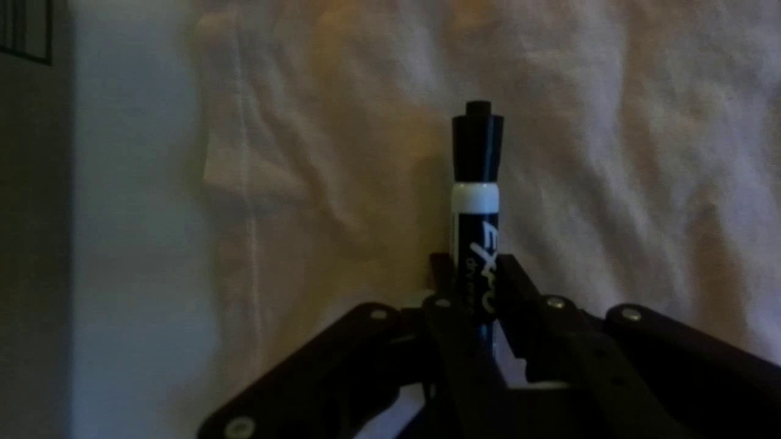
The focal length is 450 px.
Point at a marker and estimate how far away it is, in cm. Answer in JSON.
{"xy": [476, 125], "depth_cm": 15.0}
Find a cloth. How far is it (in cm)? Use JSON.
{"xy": [630, 86], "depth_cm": 15.5}
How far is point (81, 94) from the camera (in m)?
0.24
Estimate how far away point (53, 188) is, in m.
0.24
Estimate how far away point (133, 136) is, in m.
0.23
